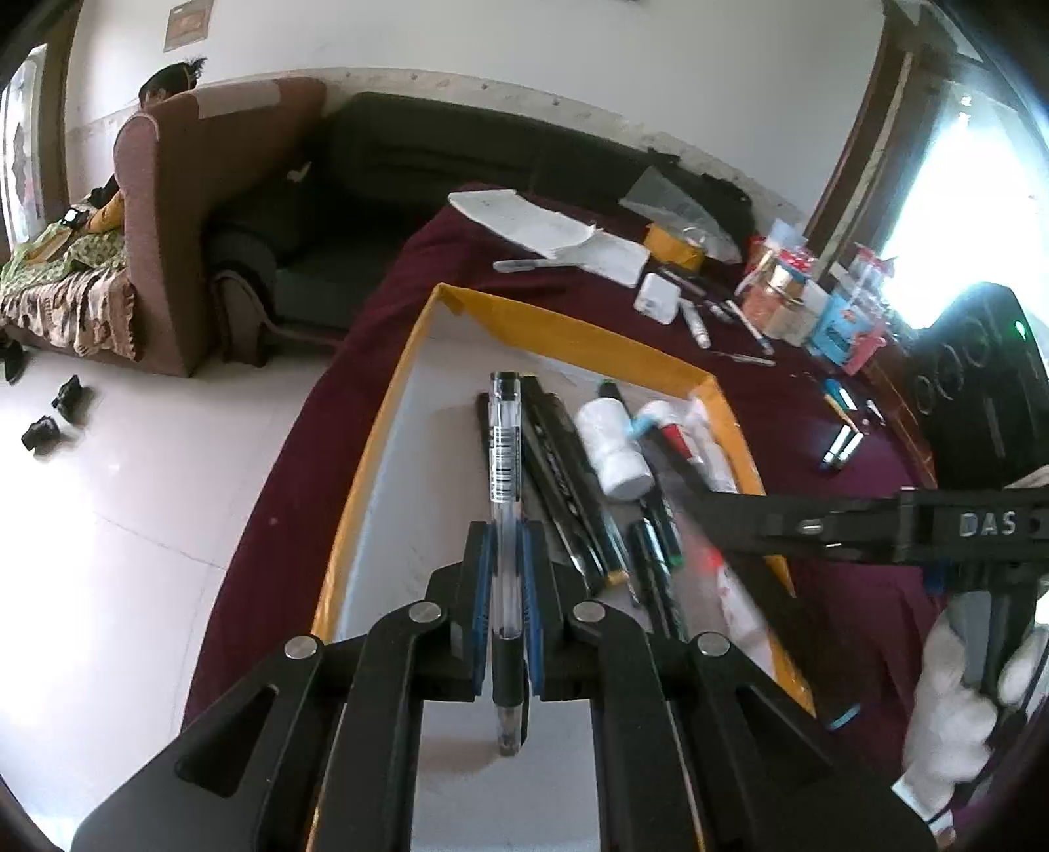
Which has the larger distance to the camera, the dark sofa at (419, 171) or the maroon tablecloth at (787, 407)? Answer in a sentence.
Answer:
Checking the dark sofa at (419, 171) against the maroon tablecloth at (787, 407), the farther from the camera turns out to be the dark sofa.
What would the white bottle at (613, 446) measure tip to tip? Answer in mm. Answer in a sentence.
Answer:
End to end, the white bottle at (613, 446) spans about 65 mm.
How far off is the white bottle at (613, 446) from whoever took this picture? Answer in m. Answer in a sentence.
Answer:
The distance from the camera to the white bottle at (613, 446) is 0.222 m.
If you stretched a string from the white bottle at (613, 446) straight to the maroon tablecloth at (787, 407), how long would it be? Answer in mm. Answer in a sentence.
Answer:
The estimated distance from the maroon tablecloth at (787, 407) to the white bottle at (613, 446) is 323 mm.
